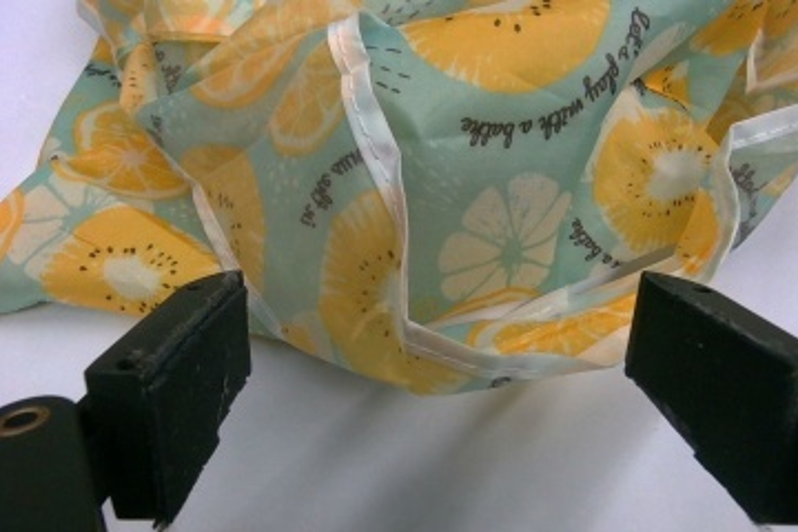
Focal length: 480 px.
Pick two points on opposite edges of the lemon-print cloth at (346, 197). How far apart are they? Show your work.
Physical span ≈ 23.1 cm
Endpoints: (9, 197), (776, 197)
Span in the image = 776 - 9 = 767 px
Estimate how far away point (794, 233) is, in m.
0.168
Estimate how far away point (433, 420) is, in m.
0.136
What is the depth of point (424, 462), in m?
0.131
